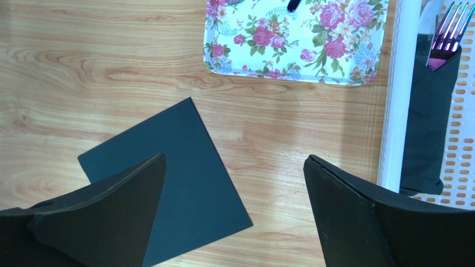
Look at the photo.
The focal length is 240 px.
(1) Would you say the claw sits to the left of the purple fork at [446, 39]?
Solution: yes
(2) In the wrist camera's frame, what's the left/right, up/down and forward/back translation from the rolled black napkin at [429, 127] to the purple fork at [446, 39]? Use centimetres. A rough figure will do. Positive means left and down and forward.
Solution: (-1, -10, -1)
